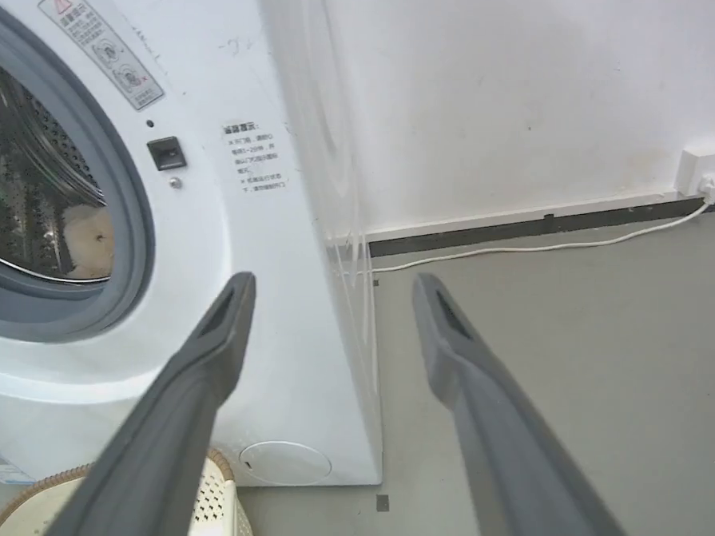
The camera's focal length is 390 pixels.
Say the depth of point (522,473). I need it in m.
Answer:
0.065m
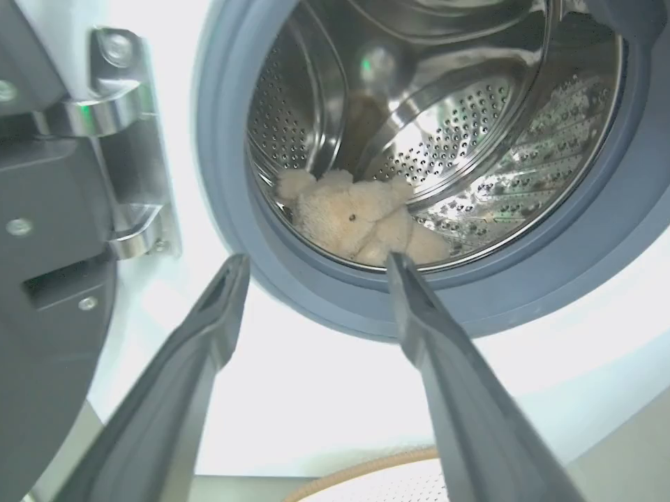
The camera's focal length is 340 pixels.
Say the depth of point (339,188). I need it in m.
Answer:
0.446m
